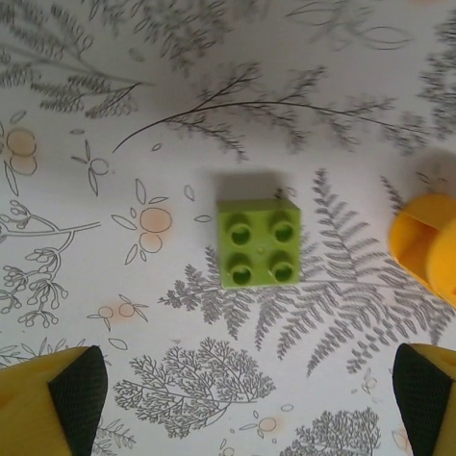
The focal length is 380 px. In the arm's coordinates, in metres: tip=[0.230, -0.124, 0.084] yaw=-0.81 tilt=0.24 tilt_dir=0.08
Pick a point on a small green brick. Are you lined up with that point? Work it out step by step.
Small green brick: at (258, 242)
Going straight down, the gripper lands at: (226, 280)
Error right in the image: about 0.012 m
Error up in the image: about 0.014 m
Image right, in the arm's axes = (cos(yaw), sin(yaw)) = (cos(-0.81), sin(-0.81)) = (0.689, -0.724)
Image up, in the arm's axes = (-sin(yaw), cos(yaw)) = (0.724, 0.689)
Move = error right * image right + error up * image up = 0.012 * (0.689, -0.724) + 0.014 * (0.724, 0.689) = (0.018, 0.001) m
Goal = tip + move = (0.230, -0.124) + (0.018, 0.001) = (0.248, -0.123) m
Length of the move = sqrt(0.018^2 + 0.001^2) = 0.018 m
Lined up (within 0.02 m)? 0.018 < 0.02, so yes
